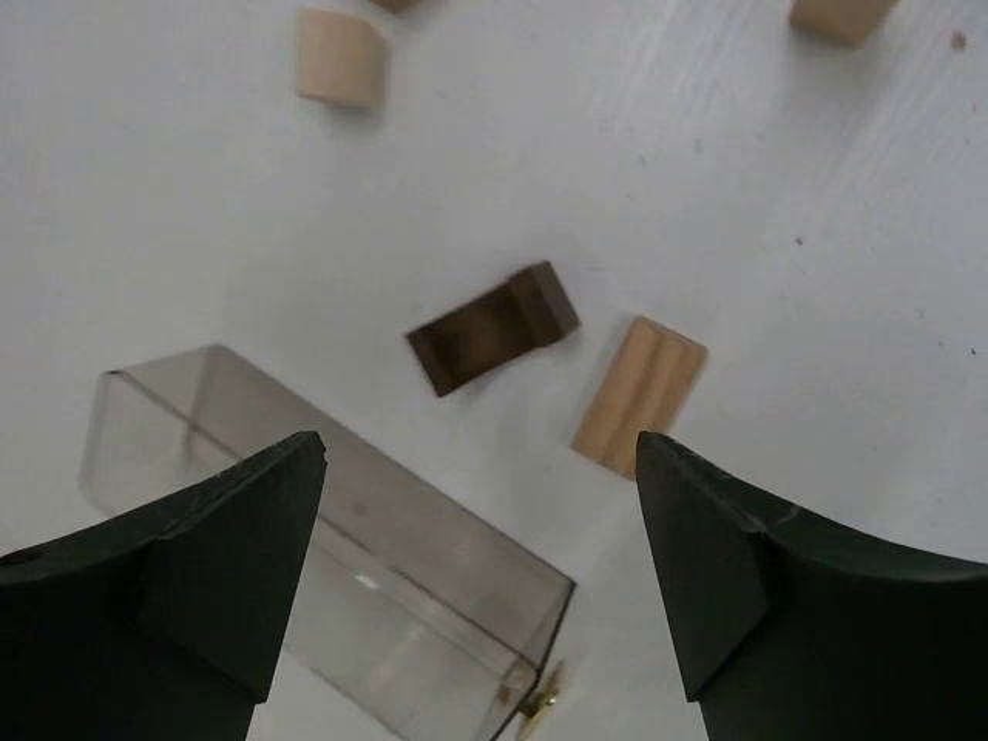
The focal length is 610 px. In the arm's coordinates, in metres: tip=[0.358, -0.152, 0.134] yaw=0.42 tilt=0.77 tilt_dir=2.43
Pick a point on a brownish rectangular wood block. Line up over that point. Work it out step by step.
Brownish rectangular wood block: pixel (656, 363)
Going straight down, the gripper lands at: (587, 366)
Offset right in the picture ≈ 0.030 m
Offset up in the picture ≈ 0.005 m
Picture right, in the arm's axes = (cos(yaw), sin(yaw)) = (cos(0.42), sin(0.42)) = (0.913, 0.408)
Picture up, in the arm's axes = (-sin(yaw), cos(yaw)) = (-0.408, 0.913)
Move = offset right × picture right + offset up × picture up = 0.030 × (0.913, 0.408) + 0.005 × (-0.408, 0.913) = (0.025, 0.017) m
New position = tip + move = (0.358, -0.152) + (0.025, 0.017) = (0.383, -0.135) m
Length of the move = √(0.025² + 0.017²) = 0.030 m
Already lined up (within 0.02 m)? 0.030 ≥ 0.02, so no
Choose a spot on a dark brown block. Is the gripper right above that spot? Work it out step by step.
Dark brown block: pixel (527, 315)
Going straight down, the gripper lands at: (587, 366)
Offset right in the picture ≈ -0.014 m
Offset up in the picture ≈ 0.024 m
Picture right, in the arm's axes = (cos(yaw), sin(yaw)) = (cos(0.42), sin(0.42)) = (0.913, 0.408)
Picture up, in the arm's axes = (-sin(yaw), cos(yaw)) = (-0.408, 0.913)
Move = offset right × picture right + offset up × picture up = -0.014 × (0.913, 0.408) + 0.024 × (-0.408, 0.913) = (-0.023, 0.016) m
New position = tip + move = (0.358, -0.152) + (-0.023, 0.016) = (0.335, -0.136) m
Length of the move = √((-0.023)² + 0.016²) = 0.028 m
Lined up (within 0.02 m)? 0.028 ≥ 0.02, so no
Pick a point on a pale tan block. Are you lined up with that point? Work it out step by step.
Pale tan block: pixel (341, 70)
Going straight down, the gripper lands at: (587, 366)
Offset right in the picture ≈ -0.088 m
Offset up in the picture ≈ 0.116 m
Picture right, in the arm's axes = (cos(yaw), sin(yaw)) = (cos(0.42), sin(0.42)) = (0.913, 0.408)
Picture up, in the arm's axes = (-sin(yaw), cos(yaw)) = (-0.408, 0.913)
Move = offset right × picture right + offset up × picture up = -0.088 × (0.913, 0.408) + 0.116 × (-0.408, 0.913) = (-0.128, 0.070) m
New position = tip + move = (0.358, -0.152) + (-0.128, 0.070) = (0.230, -0.082) m
Length of the move = √((-0.128)² + 0.070²) = 0.146 m
Lined up (within 0.02 m)? 0.146 ≥ 0.02, so no
